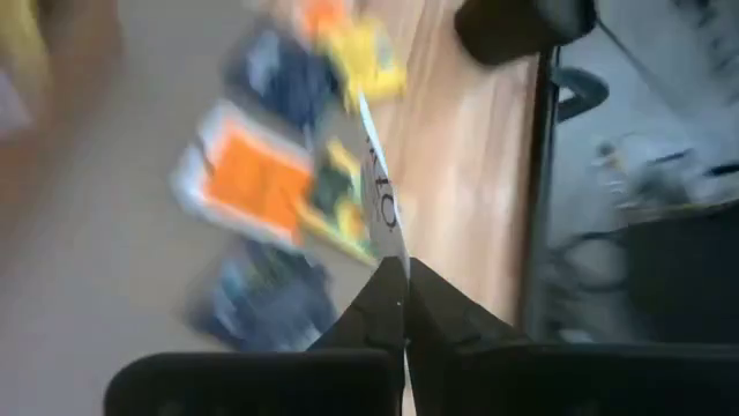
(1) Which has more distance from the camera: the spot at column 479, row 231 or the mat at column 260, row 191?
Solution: The spot at column 479, row 231 is further away.
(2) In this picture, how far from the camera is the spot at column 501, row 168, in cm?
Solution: Roughly 39.9 centimeters from the viewpoint.
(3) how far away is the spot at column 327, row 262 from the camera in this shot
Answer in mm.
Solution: Somewhere near 271 millimeters.
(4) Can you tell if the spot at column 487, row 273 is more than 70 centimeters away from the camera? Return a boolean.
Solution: false
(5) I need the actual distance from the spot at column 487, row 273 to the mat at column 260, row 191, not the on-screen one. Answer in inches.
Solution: I'd say 9.0 inches.
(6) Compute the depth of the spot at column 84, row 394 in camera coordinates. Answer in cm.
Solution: It's roughly 18.8 centimeters from the lens.
